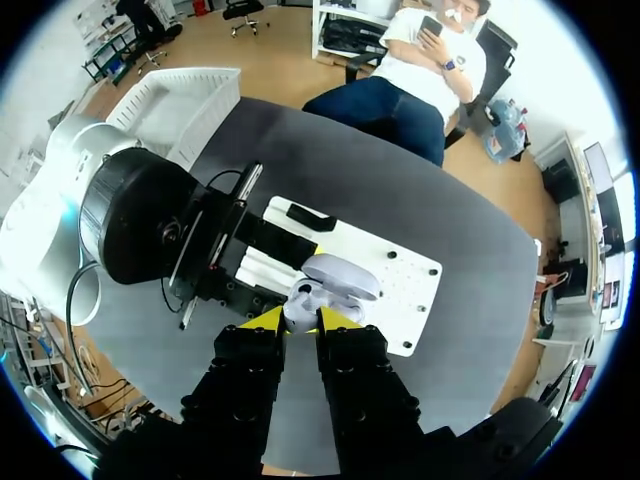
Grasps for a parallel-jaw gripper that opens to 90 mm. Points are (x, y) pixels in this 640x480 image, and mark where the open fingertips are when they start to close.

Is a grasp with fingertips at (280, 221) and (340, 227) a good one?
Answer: Yes

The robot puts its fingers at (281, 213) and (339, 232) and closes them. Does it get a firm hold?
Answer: Yes

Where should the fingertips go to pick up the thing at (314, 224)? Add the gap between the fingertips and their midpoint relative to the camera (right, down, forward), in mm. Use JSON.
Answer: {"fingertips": [[284, 214], [337, 230]], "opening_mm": 78, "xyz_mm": [3, -16, 301]}

